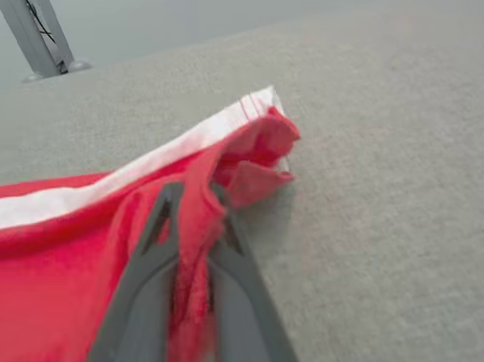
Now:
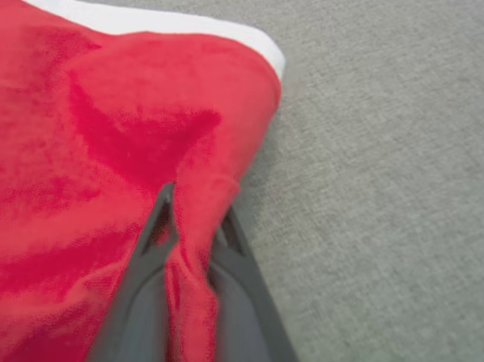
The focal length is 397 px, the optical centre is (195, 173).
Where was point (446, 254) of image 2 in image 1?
out of view
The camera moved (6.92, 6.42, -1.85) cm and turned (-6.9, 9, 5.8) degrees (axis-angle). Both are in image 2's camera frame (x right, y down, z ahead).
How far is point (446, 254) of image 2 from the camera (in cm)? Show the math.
Same point in image 1: out of view, so can't triangulate
Depth ≈ 11.7 cm
